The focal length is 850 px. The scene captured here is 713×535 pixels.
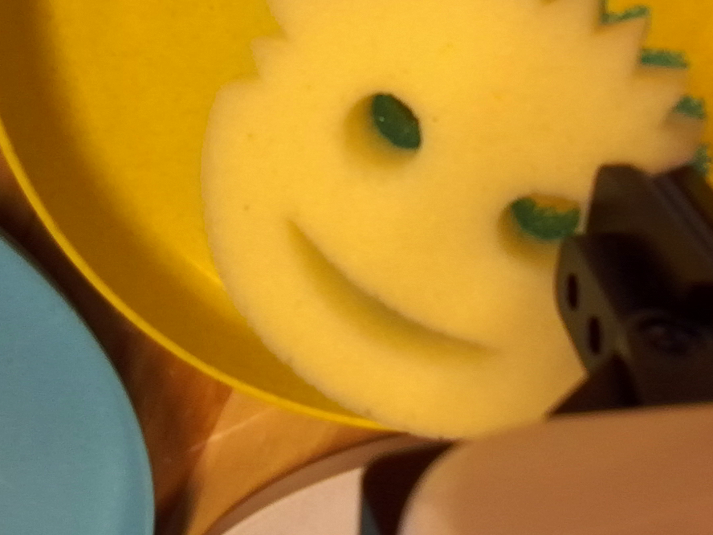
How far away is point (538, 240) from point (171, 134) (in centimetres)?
10.9

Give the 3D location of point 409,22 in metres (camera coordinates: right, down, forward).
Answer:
(0.009, -0.041, 0.142)

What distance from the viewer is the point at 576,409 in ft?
0.355

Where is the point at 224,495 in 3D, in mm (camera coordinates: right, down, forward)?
(-46, 78, 293)

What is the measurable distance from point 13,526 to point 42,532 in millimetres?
10

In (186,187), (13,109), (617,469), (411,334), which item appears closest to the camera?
(617,469)

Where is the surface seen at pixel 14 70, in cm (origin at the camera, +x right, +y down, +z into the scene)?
(-8.3, -4.8, 19.9)

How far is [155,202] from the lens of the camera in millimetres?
235

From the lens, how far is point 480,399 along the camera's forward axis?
6.71 inches

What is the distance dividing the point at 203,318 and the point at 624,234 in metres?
0.136

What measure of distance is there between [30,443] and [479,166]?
0.186 metres

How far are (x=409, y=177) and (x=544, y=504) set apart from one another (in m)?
0.088

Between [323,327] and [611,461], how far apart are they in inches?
3.68

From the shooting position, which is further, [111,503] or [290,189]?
[111,503]

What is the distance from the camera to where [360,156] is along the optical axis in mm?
154

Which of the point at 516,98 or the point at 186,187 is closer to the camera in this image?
the point at 516,98

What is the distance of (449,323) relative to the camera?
164mm

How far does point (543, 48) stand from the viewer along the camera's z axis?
0.144 m

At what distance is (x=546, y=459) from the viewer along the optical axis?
0.077 metres

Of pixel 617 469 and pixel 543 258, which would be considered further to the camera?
pixel 543 258

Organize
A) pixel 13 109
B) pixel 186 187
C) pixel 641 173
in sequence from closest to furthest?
pixel 641 173 → pixel 13 109 → pixel 186 187

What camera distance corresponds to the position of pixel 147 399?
0.270 meters

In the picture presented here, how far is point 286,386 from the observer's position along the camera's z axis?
25.0 centimetres
